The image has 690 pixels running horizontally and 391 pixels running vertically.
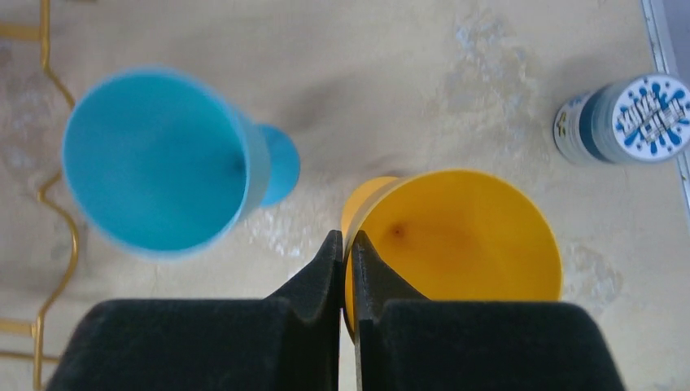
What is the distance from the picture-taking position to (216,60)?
310 mm

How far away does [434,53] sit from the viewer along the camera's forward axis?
0.309m

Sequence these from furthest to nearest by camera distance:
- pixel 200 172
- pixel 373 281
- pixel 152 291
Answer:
pixel 152 291, pixel 200 172, pixel 373 281

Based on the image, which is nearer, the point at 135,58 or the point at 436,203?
the point at 436,203

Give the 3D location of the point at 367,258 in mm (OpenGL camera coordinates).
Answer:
(5, -18, -109)

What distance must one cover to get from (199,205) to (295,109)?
13.2cm

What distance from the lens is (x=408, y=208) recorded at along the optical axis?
16.7 cm

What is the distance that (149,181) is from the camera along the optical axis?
0.197 meters

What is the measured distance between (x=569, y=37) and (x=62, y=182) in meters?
0.475

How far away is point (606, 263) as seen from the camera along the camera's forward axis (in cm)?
32.5

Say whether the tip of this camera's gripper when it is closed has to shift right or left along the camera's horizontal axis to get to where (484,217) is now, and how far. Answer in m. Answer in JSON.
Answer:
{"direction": "right", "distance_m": 0.059}

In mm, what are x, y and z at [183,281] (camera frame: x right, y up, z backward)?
(-157, -75, -327)

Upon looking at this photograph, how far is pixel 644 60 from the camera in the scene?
0.309 m

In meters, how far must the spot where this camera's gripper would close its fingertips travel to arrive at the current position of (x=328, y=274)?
0.055

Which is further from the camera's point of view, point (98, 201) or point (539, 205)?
point (539, 205)

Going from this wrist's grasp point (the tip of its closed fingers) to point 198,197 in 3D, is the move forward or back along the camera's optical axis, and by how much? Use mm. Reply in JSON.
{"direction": "forward", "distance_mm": 79}

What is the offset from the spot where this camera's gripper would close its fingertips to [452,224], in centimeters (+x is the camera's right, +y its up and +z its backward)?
(4.9, 0.4, -1.5)

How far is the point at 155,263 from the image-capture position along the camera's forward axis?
326 mm

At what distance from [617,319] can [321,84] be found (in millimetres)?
352

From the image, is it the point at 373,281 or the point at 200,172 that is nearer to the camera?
the point at 373,281

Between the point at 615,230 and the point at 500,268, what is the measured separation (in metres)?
0.247

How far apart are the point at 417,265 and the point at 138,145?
160mm

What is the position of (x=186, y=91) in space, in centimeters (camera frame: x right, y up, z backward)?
(-7.8, 5.2, -16.5)

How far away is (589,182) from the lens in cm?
31.9

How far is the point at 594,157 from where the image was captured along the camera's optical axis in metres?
0.278

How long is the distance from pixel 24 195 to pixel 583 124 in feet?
1.594

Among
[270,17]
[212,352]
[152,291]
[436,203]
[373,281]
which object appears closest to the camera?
[212,352]
